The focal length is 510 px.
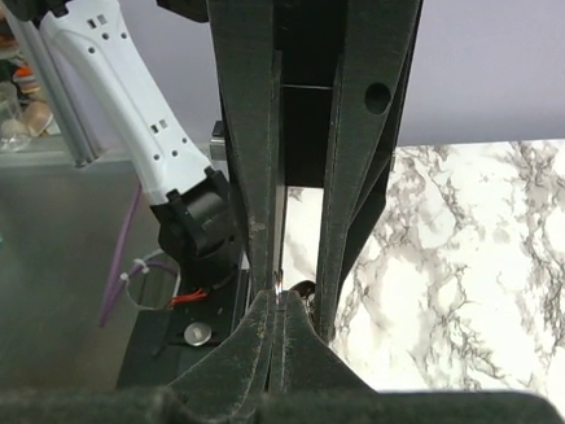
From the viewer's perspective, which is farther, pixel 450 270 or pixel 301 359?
pixel 450 270

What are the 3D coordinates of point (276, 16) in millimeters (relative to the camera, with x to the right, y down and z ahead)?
(-2, -62, 163)

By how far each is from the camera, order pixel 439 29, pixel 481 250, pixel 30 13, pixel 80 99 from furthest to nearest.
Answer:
pixel 80 99, pixel 439 29, pixel 481 250, pixel 30 13

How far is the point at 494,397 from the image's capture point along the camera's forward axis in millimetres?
33

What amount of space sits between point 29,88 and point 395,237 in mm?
1923

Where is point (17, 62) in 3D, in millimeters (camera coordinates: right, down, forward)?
(-1113, -625, 2192)

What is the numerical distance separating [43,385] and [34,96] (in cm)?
182.3

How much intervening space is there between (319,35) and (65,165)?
0.769 meters

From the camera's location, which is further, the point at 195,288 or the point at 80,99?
the point at 80,99

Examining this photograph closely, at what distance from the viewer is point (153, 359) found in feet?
1.788

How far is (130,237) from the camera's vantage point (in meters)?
0.695

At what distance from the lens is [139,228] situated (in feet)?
2.316

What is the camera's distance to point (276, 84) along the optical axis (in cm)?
16.2

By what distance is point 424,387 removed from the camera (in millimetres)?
487

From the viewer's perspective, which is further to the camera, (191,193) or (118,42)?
(191,193)

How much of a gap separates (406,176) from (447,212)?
0.090 meters

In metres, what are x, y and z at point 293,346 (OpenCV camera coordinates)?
(0.002, 0.026, 0.099)

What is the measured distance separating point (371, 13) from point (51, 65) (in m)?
0.706

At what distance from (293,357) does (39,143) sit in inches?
36.20

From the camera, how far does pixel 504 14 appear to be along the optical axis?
67.3 centimetres

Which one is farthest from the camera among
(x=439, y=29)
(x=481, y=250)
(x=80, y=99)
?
(x=80, y=99)

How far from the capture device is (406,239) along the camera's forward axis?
0.636 metres

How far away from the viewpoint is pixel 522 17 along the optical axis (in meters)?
0.674
